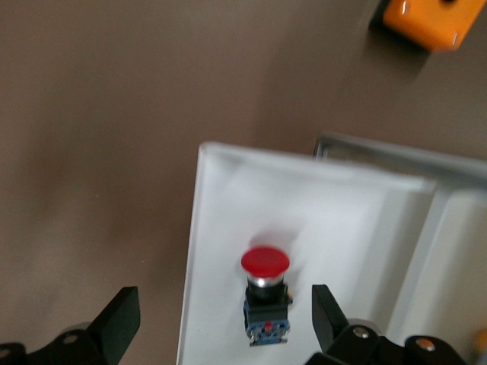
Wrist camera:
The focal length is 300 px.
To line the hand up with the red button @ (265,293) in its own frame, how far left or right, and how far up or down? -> right: 2.8 cm and down: 3.4 cm
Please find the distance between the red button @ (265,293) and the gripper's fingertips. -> 7.7 cm
